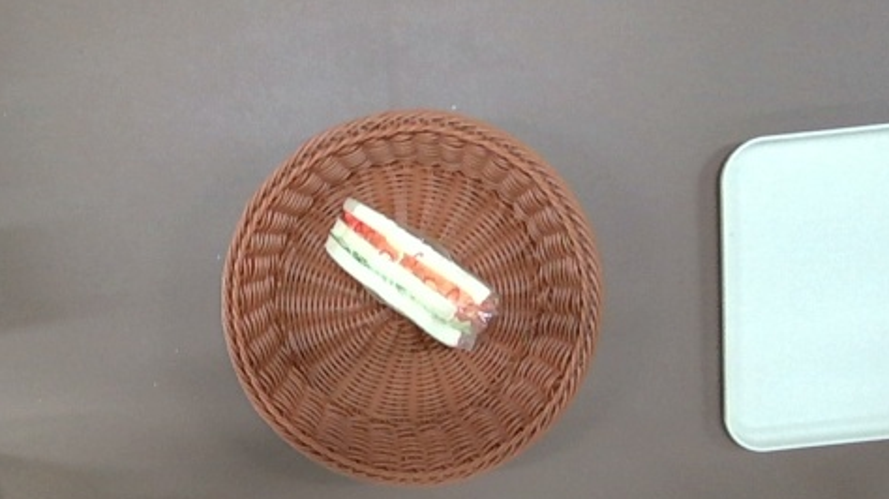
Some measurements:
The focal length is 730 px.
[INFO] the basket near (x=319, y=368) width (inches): 11.4
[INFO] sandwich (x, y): (x=409, y=276)
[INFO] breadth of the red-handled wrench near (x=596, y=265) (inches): not in view
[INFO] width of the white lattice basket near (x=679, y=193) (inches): no white lattice basket visible
